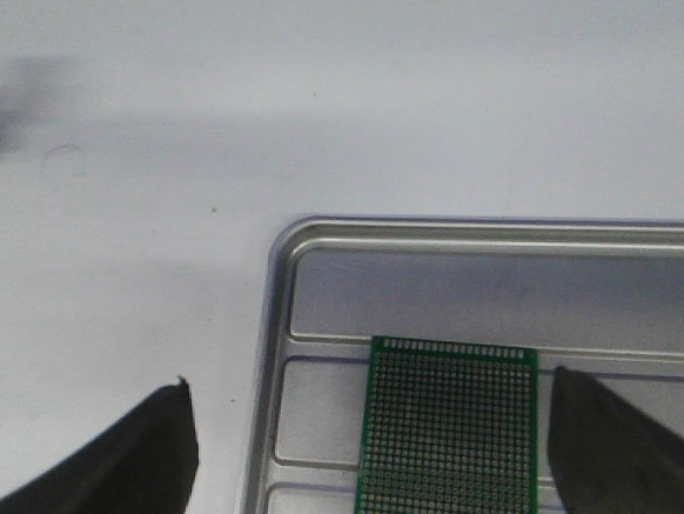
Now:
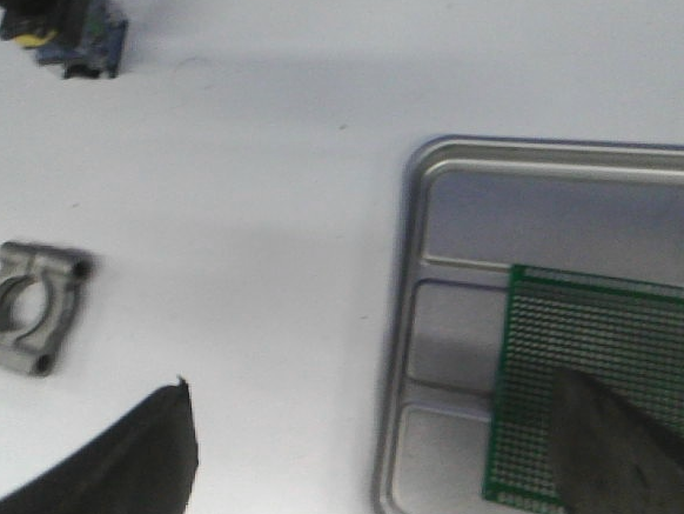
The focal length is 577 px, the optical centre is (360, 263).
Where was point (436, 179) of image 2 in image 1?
[302, 257]
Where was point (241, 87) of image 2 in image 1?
[111, 174]
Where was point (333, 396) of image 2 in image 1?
[201, 484]
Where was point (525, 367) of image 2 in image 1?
[386, 437]
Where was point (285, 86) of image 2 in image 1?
[155, 172]
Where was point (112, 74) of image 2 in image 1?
out of view
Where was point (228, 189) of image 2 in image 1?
[96, 276]
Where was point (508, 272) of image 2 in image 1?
[369, 344]
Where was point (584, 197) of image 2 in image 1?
[434, 269]
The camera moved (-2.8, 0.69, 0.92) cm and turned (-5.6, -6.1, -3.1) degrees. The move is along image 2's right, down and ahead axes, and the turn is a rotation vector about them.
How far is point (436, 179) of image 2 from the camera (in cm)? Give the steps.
Match in image 1: (302, 257)
Lens distortion: small
Corrected for the turn = (302, 257) rotated by (5.6, 6.1, 3.1) degrees = (365, 199)
Parallax in x = 365 - 436 = -71 px
Pixels from centre = 365 - 360 = 5 px
Depth = (focal length * move right - pixels from centre * move ahead) / parallax = (577 * (-2.8) - 5 * 0.92) / (-71) = (-1615.6 - 4.6) / (-71) = -1620.2 / (-71) = 22.8 cm
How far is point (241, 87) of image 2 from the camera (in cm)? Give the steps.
Match in image 1: (111, 174)
Lens distortion: small
Corrected for the turn = (111, 174) rotated by (5.6, 6.1, 3.1) degrees = (183, 108)
Parallax in x = 183 - 241 = -58 px
Pixels from centre = 183 - 360 = -177 px
Depth = (focal length * move right - pixels from centre * move ahead) / parallax = (577 * (-2.8) - (-177) * 0.92) / (-58) = (-1615.6 - (-162.84)) / (-58) = -1452.76 / (-58) = 25.0 cm
